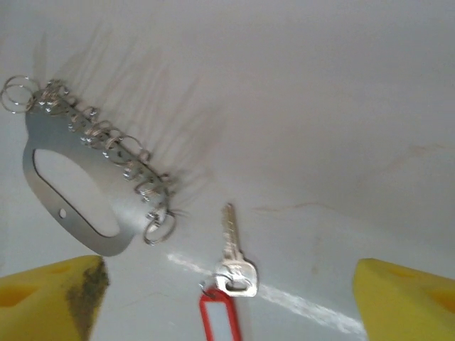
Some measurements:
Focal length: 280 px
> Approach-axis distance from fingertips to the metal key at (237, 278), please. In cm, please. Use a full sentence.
Along the tool axis, the metal key at (237, 278) sits beyond the tool tip by 4.7 cm.
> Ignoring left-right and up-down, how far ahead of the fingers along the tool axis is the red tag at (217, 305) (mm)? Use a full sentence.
The gripper's remaining advance to be level with the red tag at (217, 305) is 42 mm.
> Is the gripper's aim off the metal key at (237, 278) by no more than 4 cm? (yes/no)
No.
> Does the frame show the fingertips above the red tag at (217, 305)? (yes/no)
Yes.
